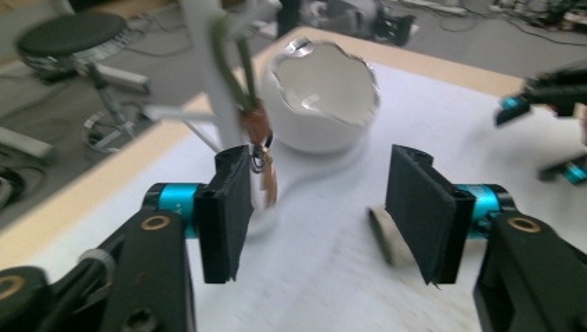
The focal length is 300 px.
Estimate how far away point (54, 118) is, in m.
1.463
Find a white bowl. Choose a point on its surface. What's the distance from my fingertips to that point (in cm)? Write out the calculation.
Where the fingertips would meet: at (320, 183), depth ≈ 11.2 cm
White bowl: at (319, 85), depth ≈ 35.4 cm
Forward = object depth - fingertip depth = 35.4 - 11.2 = 24.2 cm
Right of the fingertips ≈ 2.1 cm
Down from the fingertips ≈ -10.1 cm
Straight-line distance = √(forward² + right² + down²) = √(24.2² + 2.1² + (-10.1)²) = 26.3 cm
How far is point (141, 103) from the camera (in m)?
1.543
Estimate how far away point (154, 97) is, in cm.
160.0
